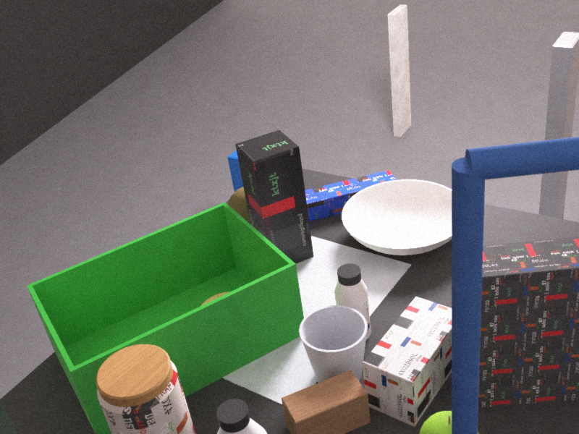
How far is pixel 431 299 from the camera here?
3.282 feet

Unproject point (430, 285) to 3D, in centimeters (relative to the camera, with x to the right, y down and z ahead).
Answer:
(20.4, 9.9, 102.5)

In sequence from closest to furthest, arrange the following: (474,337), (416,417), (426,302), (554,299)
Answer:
(474,337) < (554,299) < (416,417) < (426,302)

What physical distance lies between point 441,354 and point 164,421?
32.8cm

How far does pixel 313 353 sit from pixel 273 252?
0.163 metres

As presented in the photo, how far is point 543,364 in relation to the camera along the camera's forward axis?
31.14 inches

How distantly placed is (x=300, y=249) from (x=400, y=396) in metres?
0.347

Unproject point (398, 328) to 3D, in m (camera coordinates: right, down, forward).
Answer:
(0.131, 0.135, 0.852)

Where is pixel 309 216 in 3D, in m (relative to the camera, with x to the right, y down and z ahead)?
(0.034, -0.001, 1.197)

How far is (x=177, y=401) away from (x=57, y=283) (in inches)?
11.46

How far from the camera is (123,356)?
78.1 cm

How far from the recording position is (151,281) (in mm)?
1039

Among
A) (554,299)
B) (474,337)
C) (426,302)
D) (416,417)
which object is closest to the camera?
(474,337)

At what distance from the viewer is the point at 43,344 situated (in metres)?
2.450

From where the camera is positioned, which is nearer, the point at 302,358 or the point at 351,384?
the point at 351,384

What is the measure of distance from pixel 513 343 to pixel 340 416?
0.685 ft

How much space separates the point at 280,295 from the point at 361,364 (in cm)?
13.6

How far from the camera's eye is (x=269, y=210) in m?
1.037

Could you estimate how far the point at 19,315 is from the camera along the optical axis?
2.603 meters

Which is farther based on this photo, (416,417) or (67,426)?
(67,426)

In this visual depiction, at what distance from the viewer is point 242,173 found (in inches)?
41.79

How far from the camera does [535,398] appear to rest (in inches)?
32.33

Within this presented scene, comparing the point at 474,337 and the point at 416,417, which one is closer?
the point at 474,337
